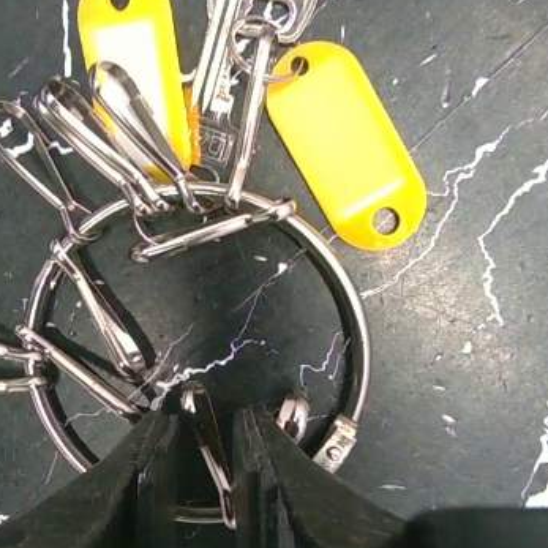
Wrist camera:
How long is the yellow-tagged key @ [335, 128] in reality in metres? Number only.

0.049

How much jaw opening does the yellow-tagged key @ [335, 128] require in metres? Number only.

0.023

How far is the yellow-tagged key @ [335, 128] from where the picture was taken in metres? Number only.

0.138

